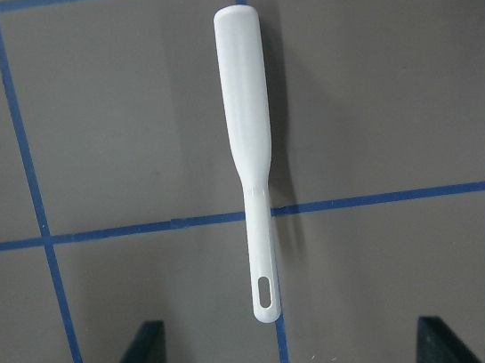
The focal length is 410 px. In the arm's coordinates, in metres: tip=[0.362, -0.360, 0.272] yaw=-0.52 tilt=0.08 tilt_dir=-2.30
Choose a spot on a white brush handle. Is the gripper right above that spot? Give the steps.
White brush handle: pixel (237, 27)
Spot straight below the gripper: (274, 189)
Gap right in the image ≈ -0.031 m
Gap up in the image ≈ 0.151 m
Image right, in the arm's axes = (cos(yaw), sin(yaw)) = (cos(-0.52), sin(-0.52)) = (0.868, -0.497)
Image up, in the arm's axes = (-sin(yaw), cos(yaw)) = (0.497, 0.868)
Move = gap right × image right + gap up × image up = -0.031 × (0.868, -0.497) + 0.151 × (0.497, 0.868) = (0.048, 0.146) m
New position = tip + move = (0.362, -0.360) + (0.048, 0.146) = (0.410, -0.214) m
Distance to move = √(0.048² + 0.146²) = 0.154 m
Lined up (within 0.02 m)? 0.154 ≥ 0.02, so no
